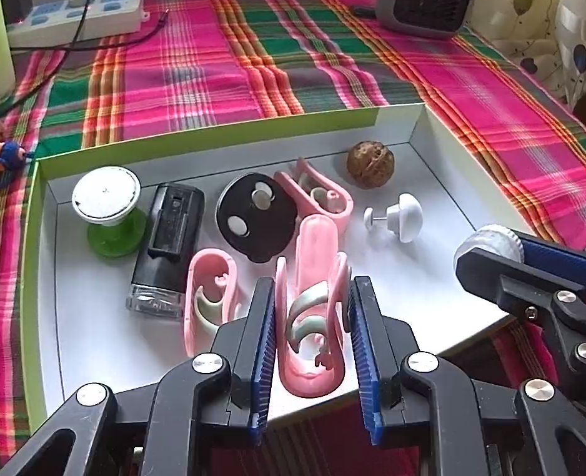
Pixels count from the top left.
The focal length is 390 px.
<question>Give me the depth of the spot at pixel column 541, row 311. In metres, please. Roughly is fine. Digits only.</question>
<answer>0.11</answer>
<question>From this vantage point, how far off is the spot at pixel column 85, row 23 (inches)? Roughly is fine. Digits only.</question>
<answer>12</answer>
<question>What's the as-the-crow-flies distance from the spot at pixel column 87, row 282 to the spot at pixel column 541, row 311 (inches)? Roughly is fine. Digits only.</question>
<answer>8</answer>
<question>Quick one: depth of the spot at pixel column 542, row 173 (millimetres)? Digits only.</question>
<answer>268</answer>
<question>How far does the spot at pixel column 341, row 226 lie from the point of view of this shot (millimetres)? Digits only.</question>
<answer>194</answer>
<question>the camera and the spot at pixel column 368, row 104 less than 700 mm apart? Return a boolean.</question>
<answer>true</answer>
